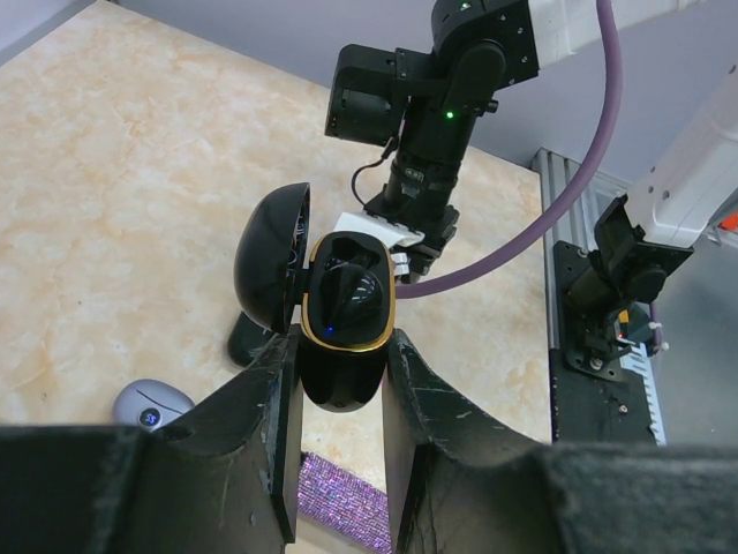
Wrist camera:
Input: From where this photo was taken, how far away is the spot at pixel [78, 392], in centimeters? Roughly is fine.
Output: 38 centimeters
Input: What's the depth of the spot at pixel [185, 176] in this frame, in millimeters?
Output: 546 millimeters
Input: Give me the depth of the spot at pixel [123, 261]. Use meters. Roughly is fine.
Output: 0.46 meters
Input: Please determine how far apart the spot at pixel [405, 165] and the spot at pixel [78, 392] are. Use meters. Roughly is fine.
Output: 0.32 meters
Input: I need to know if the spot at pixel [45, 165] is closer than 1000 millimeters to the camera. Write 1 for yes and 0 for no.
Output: 1
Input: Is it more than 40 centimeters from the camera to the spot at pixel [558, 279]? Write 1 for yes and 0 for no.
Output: 1
